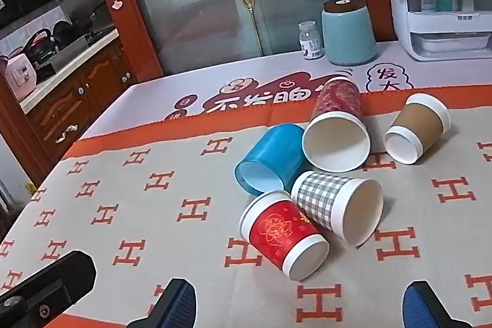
> Suppose a gust pushed the blue cup at x=275, y=161 rightward in the camera's view. Would that bring it nearer to the brown cup at x=424, y=119 side to side?
yes
> Seen by the camera, which item is not farther left, the brown cup at x=424, y=119 or the red cup at x=281, y=233?
the brown cup
